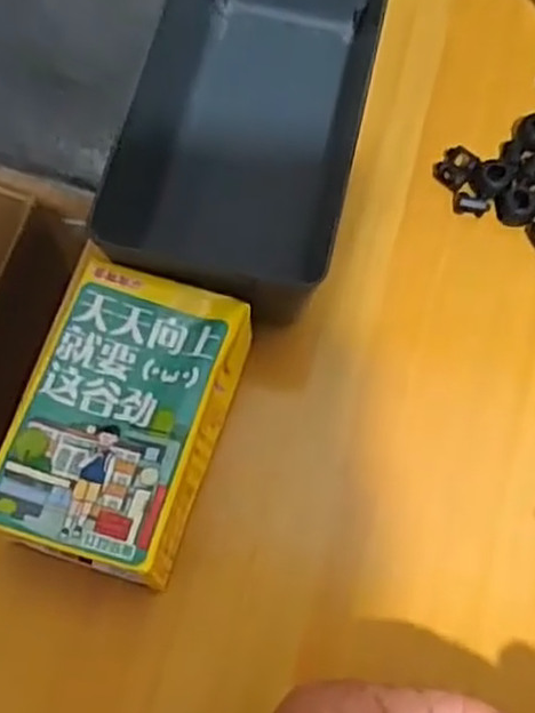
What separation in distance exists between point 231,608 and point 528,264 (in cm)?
19.6

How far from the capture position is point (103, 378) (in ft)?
0.95

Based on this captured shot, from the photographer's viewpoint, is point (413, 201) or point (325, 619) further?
point (413, 201)

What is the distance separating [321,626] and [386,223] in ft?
0.58

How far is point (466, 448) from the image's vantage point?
320 mm

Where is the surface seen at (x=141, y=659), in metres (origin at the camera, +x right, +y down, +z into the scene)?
(-0.046, 0.112, 0.288)

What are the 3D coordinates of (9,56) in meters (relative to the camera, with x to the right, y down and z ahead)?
(-0.240, -0.278, 0.767)

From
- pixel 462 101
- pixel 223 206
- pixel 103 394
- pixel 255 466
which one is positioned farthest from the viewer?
pixel 462 101

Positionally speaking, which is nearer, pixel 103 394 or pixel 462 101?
pixel 103 394

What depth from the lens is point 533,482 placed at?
1.037 feet

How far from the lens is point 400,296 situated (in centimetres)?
34.8

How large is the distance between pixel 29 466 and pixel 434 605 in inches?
6.20

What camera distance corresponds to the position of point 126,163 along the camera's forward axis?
317 millimetres

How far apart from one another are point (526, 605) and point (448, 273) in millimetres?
144

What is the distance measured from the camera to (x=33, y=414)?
279mm

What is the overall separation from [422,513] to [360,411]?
4.8cm

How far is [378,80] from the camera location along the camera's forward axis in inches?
15.45

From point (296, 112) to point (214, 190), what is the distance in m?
0.06

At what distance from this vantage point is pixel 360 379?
0.33m

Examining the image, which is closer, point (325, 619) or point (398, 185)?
point (325, 619)

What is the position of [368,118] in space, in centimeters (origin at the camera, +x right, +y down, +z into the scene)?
(4.8, -11.2, 38.3)

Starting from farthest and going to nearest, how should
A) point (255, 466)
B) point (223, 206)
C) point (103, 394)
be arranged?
point (223, 206), point (255, 466), point (103, 394)

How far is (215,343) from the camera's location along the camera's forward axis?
0.952 feet
